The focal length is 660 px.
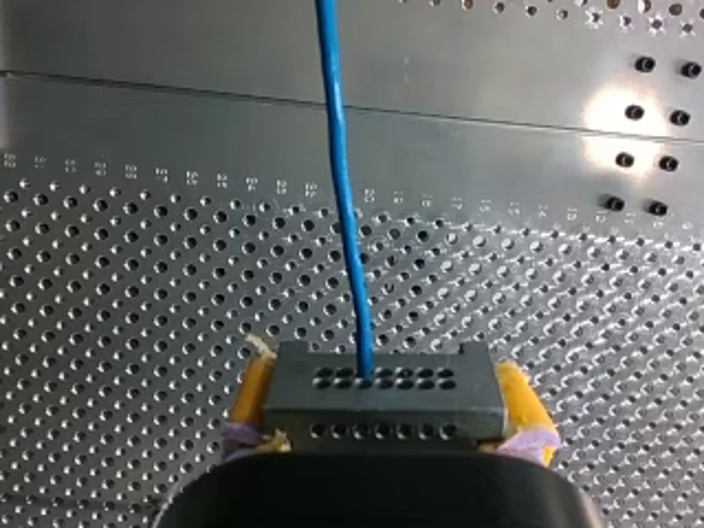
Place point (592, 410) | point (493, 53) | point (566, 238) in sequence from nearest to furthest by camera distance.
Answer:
point (493, 53)
point (566, 238)
point (592, 410)

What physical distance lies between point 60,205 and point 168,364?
0.434 feet

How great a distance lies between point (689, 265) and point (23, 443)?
0.51 meters

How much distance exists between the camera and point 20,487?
1.719 ft

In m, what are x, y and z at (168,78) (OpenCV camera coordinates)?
(-0.117, -0.118, 0.432)

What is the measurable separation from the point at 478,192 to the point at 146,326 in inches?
9.99

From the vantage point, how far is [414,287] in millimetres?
473

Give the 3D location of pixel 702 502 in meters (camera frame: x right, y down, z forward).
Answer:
(0.279, 0.190, 0.513)

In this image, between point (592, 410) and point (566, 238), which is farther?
point (592, 410)

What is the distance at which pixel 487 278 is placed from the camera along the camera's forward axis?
0.47 m

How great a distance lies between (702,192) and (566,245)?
9.6cm

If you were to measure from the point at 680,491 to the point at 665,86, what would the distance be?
1.021 ft

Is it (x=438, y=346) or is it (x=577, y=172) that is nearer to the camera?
(x=577, y=172)

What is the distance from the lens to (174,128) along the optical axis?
44.2 cm

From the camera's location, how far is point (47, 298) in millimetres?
477

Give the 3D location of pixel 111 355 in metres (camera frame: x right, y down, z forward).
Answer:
(-0.175, 0.067, 0.488)

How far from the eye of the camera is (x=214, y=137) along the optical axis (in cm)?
44.3

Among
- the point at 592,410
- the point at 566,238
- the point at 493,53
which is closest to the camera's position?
the point at 493,53

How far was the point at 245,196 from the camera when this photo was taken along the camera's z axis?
453 millimetres

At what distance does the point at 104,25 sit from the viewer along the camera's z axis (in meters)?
0.42

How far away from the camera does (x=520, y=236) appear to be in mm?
456

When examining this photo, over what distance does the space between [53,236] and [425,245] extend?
0.26 m
